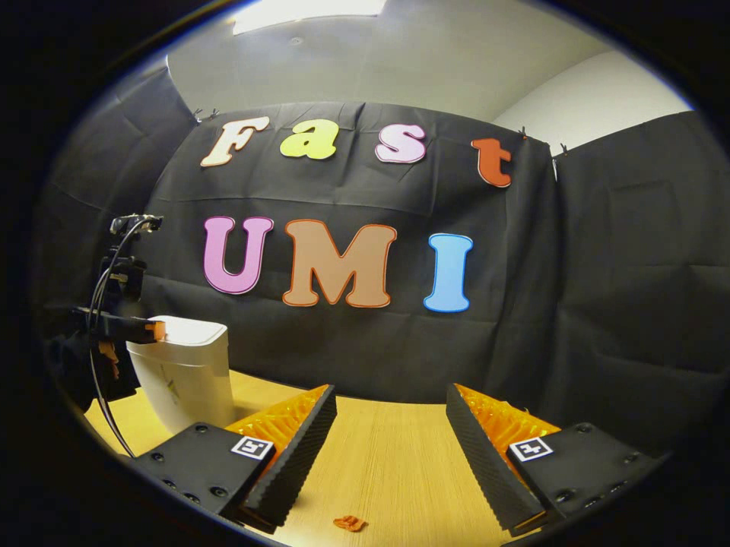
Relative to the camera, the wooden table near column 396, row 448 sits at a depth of 0.427 metres.
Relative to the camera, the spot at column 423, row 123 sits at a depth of 0.898 metres.
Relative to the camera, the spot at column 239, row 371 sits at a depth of 0.778 metres.
